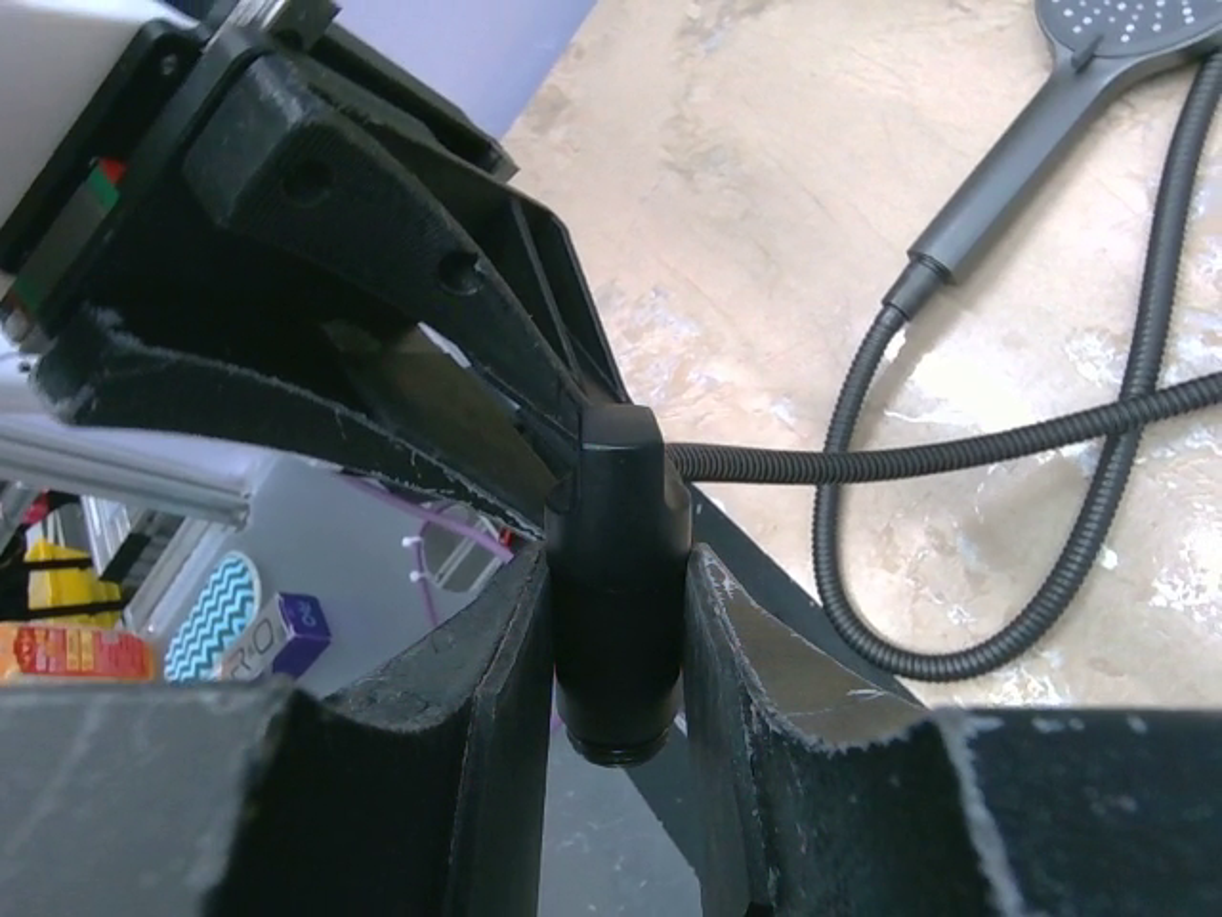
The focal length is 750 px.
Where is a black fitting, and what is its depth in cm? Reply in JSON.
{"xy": [617, 520], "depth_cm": 11.7}
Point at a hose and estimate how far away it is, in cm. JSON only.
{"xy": [1020, 635], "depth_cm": 34.0}
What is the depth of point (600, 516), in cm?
11.7
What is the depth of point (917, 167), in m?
0.439
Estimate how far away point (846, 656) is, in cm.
39.5
